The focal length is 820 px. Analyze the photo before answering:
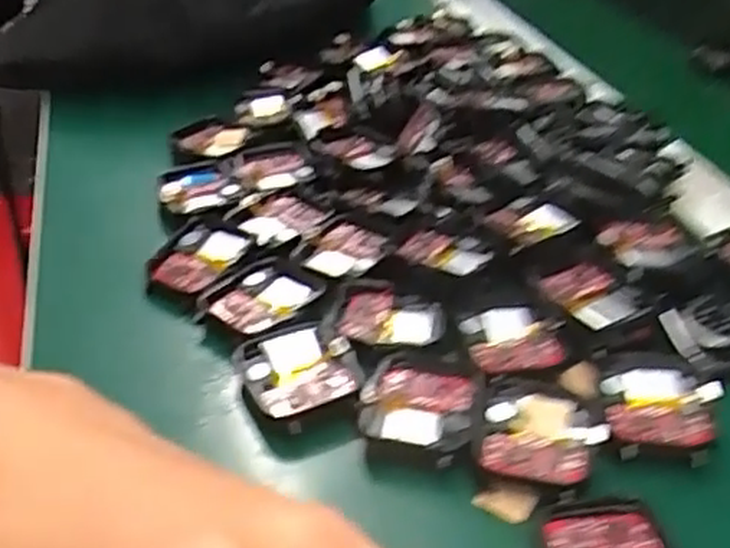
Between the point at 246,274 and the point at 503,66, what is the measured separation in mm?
268

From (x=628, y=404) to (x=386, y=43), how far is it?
1.038ft

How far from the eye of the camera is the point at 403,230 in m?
0.352

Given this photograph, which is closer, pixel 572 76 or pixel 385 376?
pixel 385 376

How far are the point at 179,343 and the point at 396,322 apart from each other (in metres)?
0.086

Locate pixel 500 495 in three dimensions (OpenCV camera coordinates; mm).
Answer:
(42, 69, 255)

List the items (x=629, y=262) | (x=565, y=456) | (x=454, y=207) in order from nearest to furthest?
(x=565, y=456), (x=629, y=262), (x=454, y=207)

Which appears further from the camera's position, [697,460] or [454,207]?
[454,207]

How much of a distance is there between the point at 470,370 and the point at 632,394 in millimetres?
56

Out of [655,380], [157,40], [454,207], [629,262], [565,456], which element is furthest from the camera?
[157,40]

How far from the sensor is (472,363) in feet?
0.971

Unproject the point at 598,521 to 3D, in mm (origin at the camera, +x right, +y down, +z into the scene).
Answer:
(68, 72, 238)

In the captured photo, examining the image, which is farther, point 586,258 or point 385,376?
point 586,258

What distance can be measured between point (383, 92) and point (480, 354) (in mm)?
188

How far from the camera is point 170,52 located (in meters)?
0.480

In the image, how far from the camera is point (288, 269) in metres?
0.344

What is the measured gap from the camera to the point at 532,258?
1.096 feet

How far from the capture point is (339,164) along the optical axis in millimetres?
399

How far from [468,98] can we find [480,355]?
7.10 inches

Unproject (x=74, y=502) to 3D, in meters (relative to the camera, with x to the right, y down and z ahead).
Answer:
(-0.063, 0.049, 0.177)

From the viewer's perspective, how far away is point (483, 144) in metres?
0.394

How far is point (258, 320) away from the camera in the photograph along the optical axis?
32.0 cm

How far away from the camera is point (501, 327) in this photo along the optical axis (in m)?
0.313
